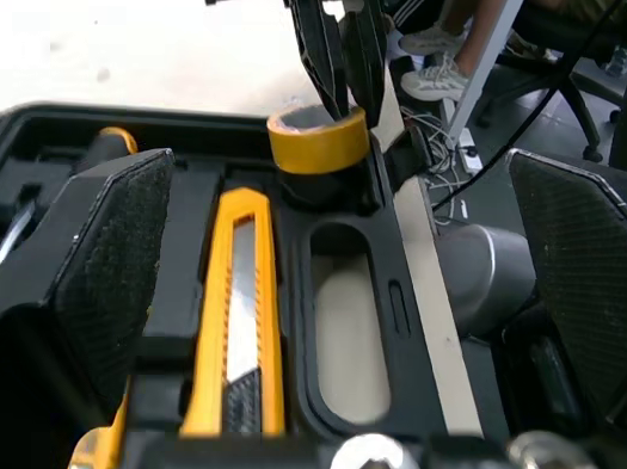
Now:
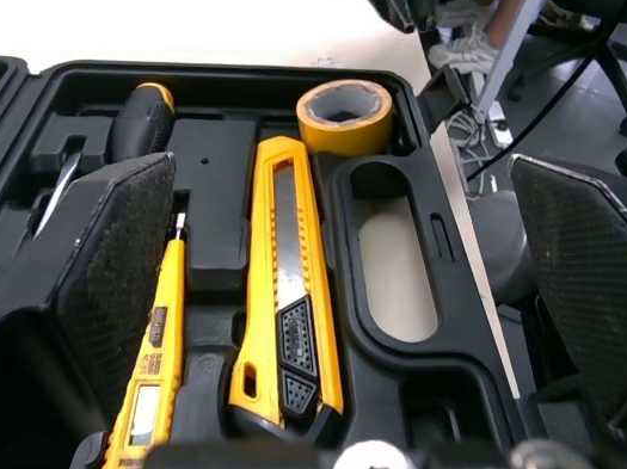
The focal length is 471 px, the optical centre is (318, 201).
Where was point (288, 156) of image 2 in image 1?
[250, 211]
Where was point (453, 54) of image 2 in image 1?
[425, 81]
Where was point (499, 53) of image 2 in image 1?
[469, 81]
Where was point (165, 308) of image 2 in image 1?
hidden
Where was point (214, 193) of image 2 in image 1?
[173, 248]
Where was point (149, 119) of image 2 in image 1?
hidden
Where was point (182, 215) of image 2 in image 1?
hidden
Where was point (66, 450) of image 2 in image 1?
on the gripper
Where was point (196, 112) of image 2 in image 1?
hidden
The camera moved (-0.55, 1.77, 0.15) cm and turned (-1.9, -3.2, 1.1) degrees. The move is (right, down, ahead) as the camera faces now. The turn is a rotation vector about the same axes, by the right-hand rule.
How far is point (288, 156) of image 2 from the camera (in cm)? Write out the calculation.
Same point in image 1: (250, 211)
Lens distortion: small
Without the rotation = (250, 211) rotated by (1.9, 3.2, -1.1) degrees = (277, 196)
Disparity in y = 196 - 156 = 40 px
Pixels from centre = 196 - 201 = -5 px
Depth = (focal length · move down - pixels from centre · move ahead) / disparity = (471 · 1.77 - (-5) · 0.15) / 40 = (833.67 - (-0.75)) / 40 = 834.42 / 40 = 20.9 cm
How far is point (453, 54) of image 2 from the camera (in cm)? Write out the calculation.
Same point in image 1: (425, 81)
Lens distortion: small
Without the rotation = (425, 81) rotated by (1.9, 3.2, -1.1) degrees = (452, 60)
Disparity in y = 60 - 54 = 6 px, too small to triangulate
Estimated depth ≈ 142.7 cm
